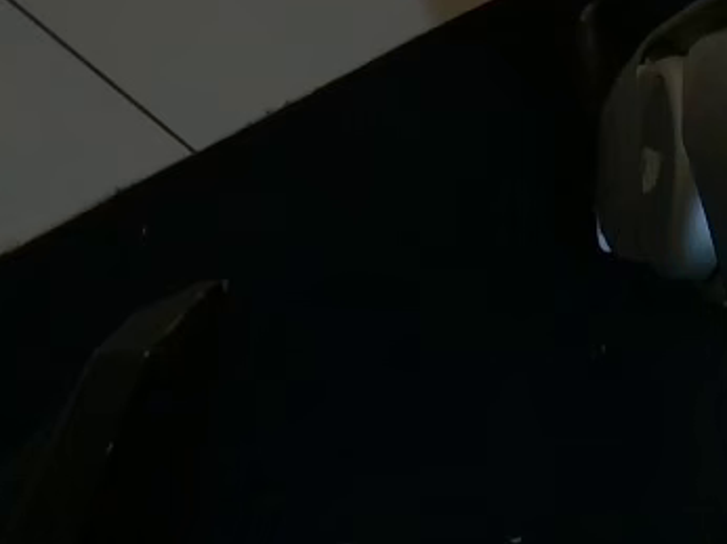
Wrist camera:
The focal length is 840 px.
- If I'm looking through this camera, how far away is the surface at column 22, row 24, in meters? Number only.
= 0.59
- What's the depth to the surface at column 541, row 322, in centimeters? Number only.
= 61
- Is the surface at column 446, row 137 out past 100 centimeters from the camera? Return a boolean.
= False
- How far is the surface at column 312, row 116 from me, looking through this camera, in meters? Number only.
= 0.58
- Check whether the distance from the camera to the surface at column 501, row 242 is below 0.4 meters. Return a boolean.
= False
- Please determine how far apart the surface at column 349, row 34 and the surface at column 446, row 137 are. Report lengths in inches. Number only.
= 4
